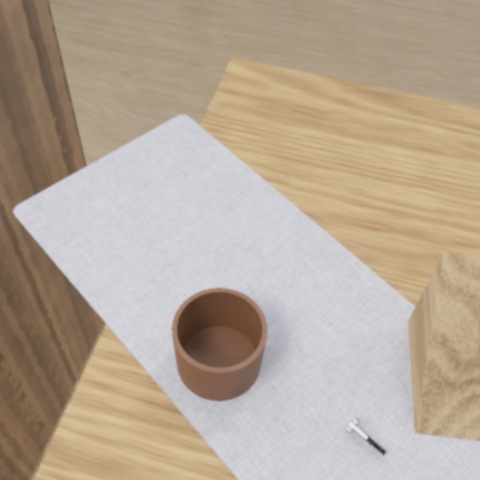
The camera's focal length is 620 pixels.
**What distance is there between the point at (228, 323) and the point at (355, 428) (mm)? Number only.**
142

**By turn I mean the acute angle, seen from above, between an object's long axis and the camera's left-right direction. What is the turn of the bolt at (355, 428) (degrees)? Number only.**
44

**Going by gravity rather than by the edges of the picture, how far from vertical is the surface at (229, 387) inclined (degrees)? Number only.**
2

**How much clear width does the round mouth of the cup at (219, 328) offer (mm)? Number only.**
70

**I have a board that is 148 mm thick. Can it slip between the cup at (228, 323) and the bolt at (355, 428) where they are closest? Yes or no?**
no

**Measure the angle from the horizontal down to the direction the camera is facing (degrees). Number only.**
53

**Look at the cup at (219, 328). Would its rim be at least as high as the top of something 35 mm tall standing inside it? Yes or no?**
yes

